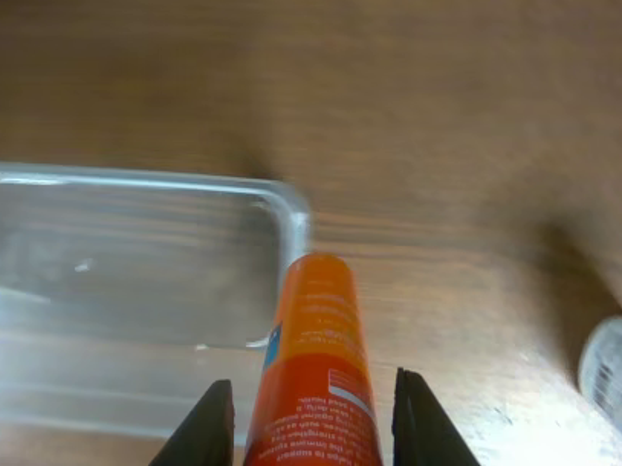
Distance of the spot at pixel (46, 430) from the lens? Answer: approx. 14.3 inches
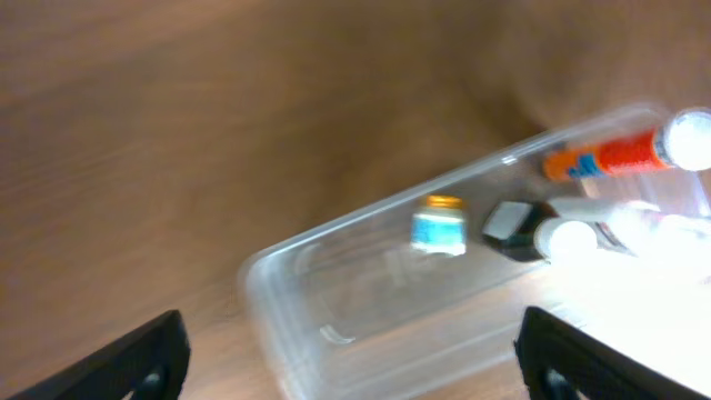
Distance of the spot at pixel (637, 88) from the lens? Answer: approx. 13.5 inches
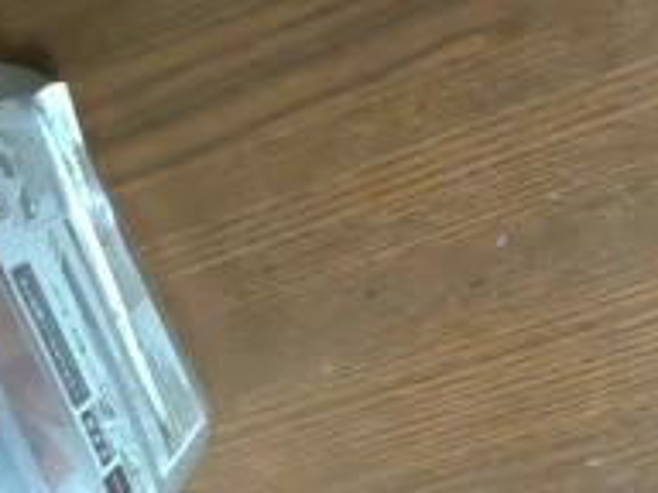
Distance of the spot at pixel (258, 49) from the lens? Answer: approx. 10.6 inches
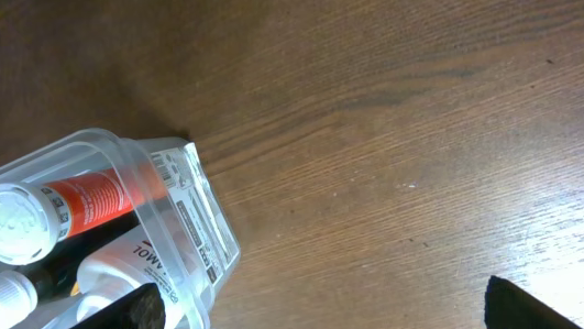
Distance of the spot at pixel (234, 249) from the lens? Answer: approx. 10.9 inches
